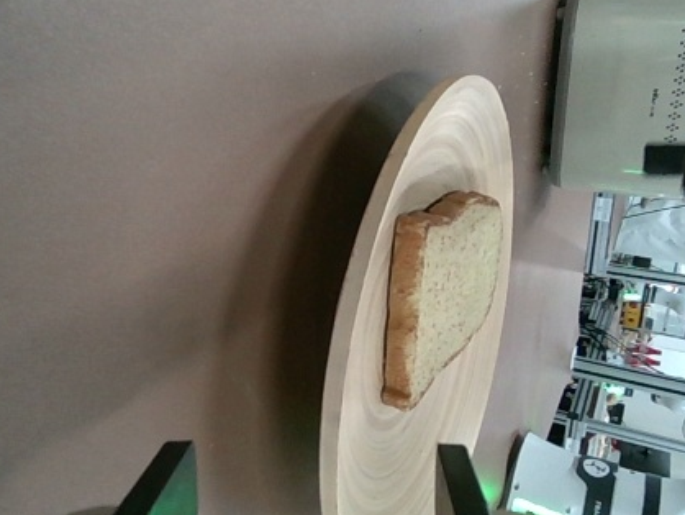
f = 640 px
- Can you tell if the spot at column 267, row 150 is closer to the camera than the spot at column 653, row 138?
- yes
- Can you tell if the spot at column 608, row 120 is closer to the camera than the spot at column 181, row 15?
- no
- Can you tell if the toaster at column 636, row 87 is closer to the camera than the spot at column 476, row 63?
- no
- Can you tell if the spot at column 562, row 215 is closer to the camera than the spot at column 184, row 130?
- no
